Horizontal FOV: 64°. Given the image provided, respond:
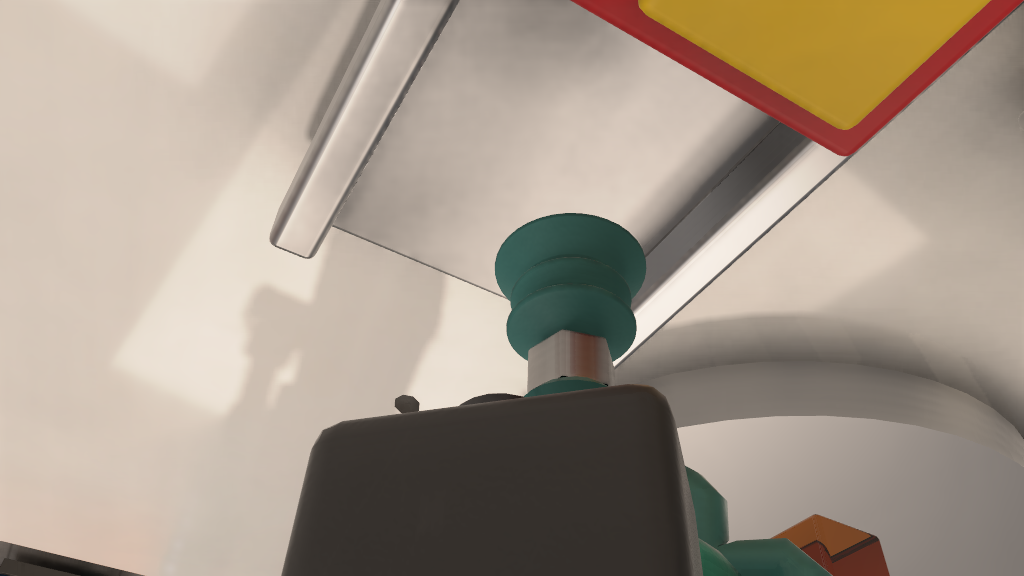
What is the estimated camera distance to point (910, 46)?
0.101m

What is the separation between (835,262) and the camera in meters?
0.197

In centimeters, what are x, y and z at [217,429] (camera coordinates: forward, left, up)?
(25.9, 9.3, -4.5)

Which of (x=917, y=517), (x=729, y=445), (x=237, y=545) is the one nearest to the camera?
(x=729, y=445)

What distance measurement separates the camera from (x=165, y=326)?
22.3cm

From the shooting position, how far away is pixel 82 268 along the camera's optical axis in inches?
8.16

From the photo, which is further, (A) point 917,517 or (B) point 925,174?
(A) point 917,517

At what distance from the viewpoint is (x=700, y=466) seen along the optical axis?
0.759 ft

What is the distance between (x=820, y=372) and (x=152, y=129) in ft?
0.579

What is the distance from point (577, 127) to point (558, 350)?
0.057m

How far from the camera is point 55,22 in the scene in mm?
158

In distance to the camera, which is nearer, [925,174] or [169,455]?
[925,174]

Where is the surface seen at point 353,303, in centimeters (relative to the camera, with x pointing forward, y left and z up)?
(21.3, 4.1, -0.4)

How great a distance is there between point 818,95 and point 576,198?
0.069 metres

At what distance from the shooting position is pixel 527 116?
0.509 ft

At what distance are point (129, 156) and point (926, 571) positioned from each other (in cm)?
27.2

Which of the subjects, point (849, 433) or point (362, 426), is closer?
point (362, 426)

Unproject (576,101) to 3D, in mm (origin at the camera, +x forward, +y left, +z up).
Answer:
(152, -12, 35)

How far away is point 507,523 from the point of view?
0.060m

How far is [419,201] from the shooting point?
171 millimetres

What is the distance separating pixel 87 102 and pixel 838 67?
14.7 cm

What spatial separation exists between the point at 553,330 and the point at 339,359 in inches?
4.85

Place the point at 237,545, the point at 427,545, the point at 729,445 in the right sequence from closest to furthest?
the point at 427,545 < the point at 729,445 < the point at 237,545
